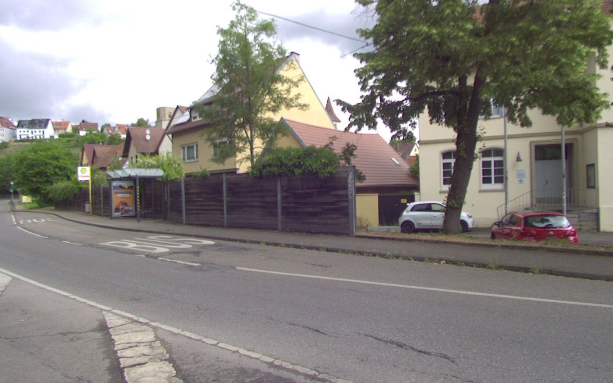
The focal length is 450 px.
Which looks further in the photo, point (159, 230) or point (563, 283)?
point (159, 230)

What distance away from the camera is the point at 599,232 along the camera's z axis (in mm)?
20590

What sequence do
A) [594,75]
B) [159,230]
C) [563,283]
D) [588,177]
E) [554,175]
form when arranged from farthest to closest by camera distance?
[554,175] → [588,177] → [159,230] → [594,75] → [563,283]

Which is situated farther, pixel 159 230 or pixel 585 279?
pixel 159 230

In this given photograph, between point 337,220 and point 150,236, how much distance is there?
7392 mm

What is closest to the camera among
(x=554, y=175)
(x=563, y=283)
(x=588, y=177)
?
(x=563, y=283)

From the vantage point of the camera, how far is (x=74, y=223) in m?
26.1

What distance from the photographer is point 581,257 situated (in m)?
9.03

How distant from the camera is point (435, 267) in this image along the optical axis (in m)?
8.86

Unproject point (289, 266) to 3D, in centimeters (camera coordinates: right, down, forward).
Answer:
(-37, 155, 953)

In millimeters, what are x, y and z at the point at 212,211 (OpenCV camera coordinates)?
(-3830, 772, 17958)

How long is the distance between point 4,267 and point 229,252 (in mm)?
5263

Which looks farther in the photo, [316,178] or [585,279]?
[316,178]

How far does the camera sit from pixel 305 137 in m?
29.4

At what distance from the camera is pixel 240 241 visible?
44.8ft

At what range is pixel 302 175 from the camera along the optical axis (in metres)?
14.4

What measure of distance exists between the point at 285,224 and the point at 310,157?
97.4 inches

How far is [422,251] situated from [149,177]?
16078mm

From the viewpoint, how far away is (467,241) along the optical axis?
11385mm

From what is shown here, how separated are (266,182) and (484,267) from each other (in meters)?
8.61

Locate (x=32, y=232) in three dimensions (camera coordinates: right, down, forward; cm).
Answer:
(-1331, 194, 2086)

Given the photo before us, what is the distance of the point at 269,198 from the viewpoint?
15708 mm

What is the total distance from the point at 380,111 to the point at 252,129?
4.82 metres
